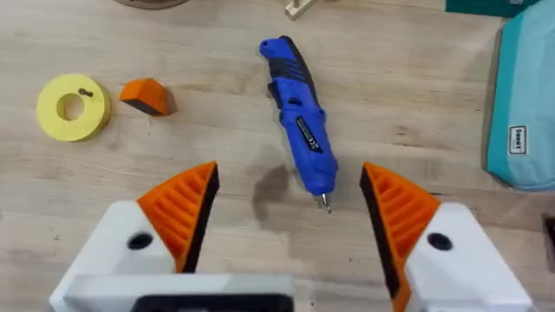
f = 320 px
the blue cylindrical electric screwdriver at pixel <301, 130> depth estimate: 37.1 cm
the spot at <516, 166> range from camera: 36.6 cm
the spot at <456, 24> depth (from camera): 42.5 cm
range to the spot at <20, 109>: 42.4 cm
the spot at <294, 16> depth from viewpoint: 42.0 cm
